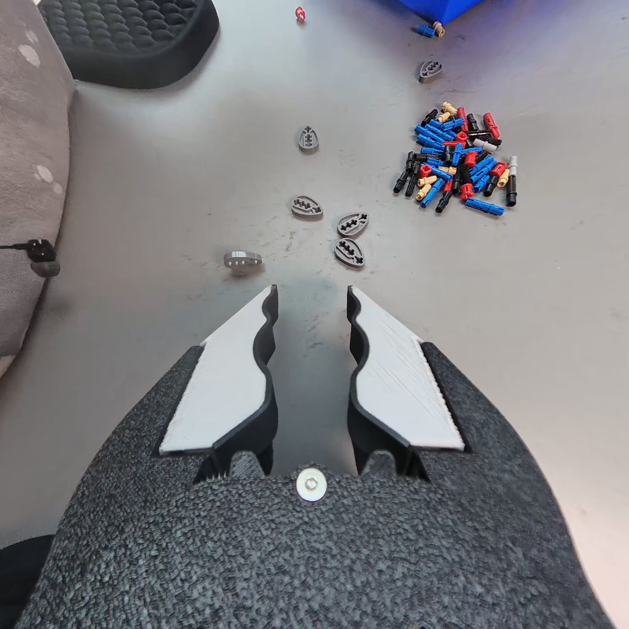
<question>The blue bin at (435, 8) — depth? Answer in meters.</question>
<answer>0.221</answer>
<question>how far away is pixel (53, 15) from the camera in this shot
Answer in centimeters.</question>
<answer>23.9</answer>
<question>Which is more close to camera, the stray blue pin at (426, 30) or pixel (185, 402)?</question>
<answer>pixel (185, 402)</answer>
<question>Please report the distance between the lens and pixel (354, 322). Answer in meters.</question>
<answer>0.105</answer>
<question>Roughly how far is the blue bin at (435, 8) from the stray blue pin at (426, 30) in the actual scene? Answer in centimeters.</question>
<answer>1.4</answer>
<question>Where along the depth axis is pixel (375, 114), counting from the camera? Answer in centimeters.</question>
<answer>21.0</answer>
